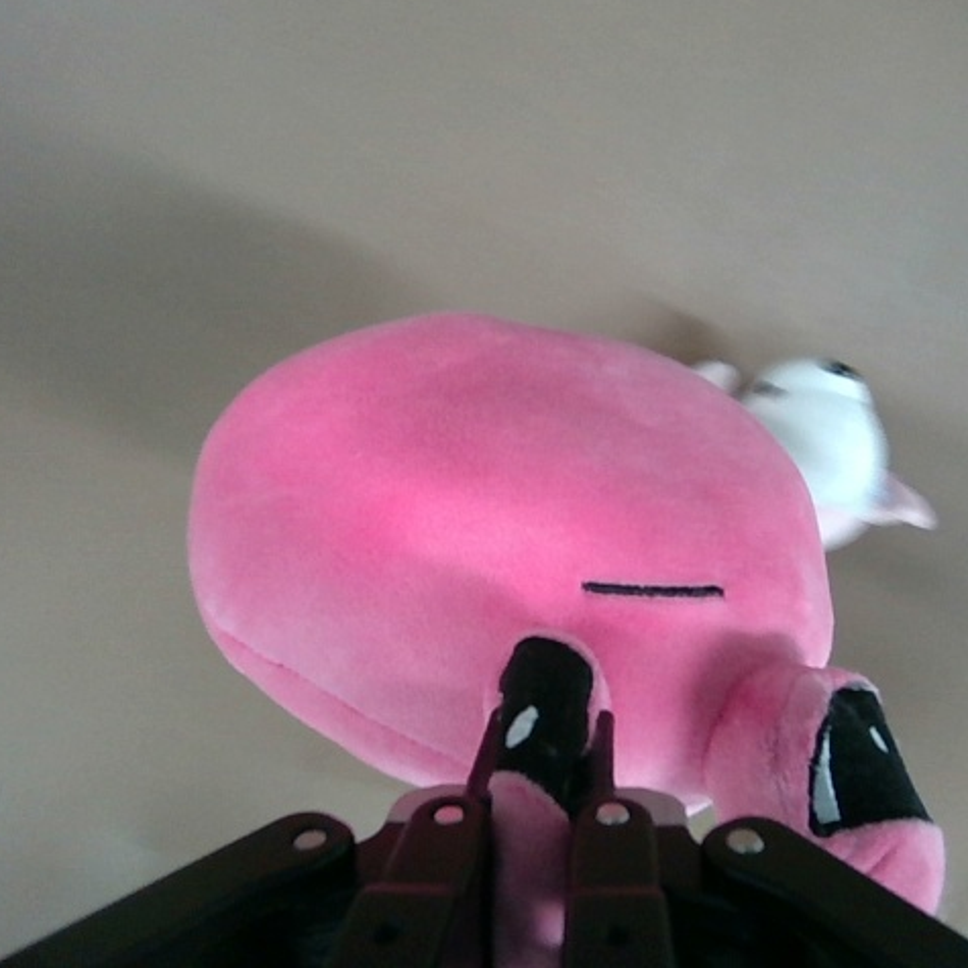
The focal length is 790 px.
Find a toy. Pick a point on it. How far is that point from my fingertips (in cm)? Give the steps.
Where the fingertips would meet: at (549, 786), depth ~ 16.4 cm
Toy: at (818, 406), depth ~ 41.7 cm
Ahead = object depth - fingertip depth = 41.7 - 16.4 = 25.3 cm
Right of the fingertips ~ 12.6 cm
Down from the fingertips ~ -10.5 cm
Total distance = sqrt(ahead**2 + right**2 + down**2) = sqrt(25.3**2 + 12.6**2 + (-10.5)**2) = 30.2 cm
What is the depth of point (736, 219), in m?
0.516
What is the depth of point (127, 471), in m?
0.499
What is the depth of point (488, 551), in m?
0.175
